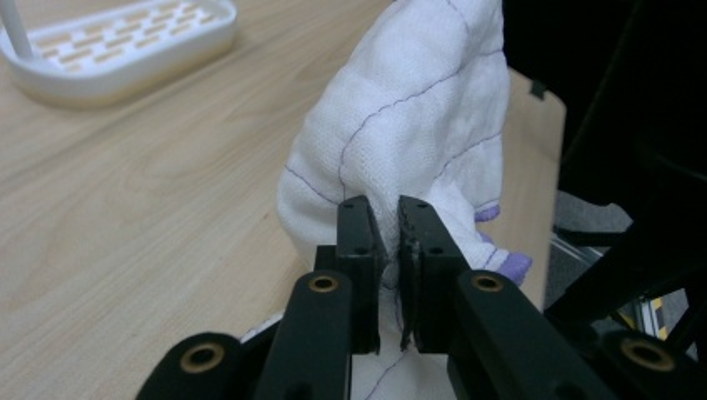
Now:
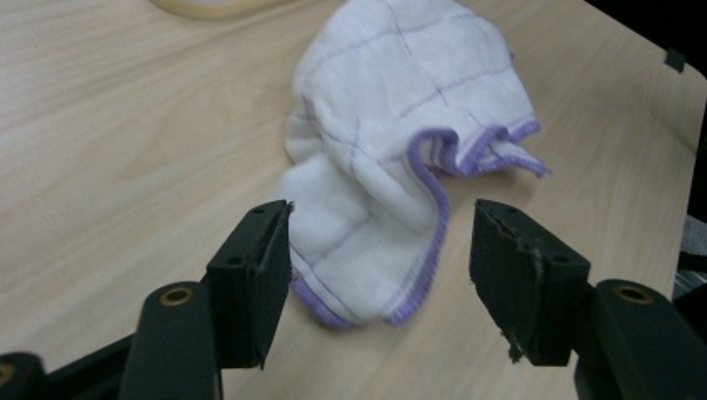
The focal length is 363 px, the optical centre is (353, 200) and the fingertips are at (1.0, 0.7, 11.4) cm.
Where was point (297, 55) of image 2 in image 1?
[195, 135]
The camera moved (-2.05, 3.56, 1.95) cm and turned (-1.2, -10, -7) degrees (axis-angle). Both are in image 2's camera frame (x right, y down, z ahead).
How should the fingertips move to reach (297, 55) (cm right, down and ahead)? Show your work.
Match in image 1: (195, 135)
Lens distortion: small
Corrected for the turn = (195, 135) rotated by (1.2, 10, 7) degrees = (274, 117)
Disparity in y = 117 - 55 = 62 px
Pixels from centre = 117 - 200 = -83 px
Depth = (focal length * move down - pixels from centre * move ahead) / disparity = (363 * 3.56 - (-83) * 1.95) / 62 = (1292.28 - (-161.85)) / 62 = 1454.13 / 62 = 23.5 cm
Right of the camera = (x - centre x) * depth / focal length = (297 - 353) * 23.5 / 363 = -3.6 cm
Down from the camera = (y - centre y) * depth / focal length = (55 - 200) * 23.5 / 363 = -9.4 cm
From the fingertips = (right, down, depth) - fingertips = (-3.6, -9.4, 23.5) - (1.0, 0.7, 11.4) = (-4.6, -10.1, 12.1) cm
Between the fingers? no
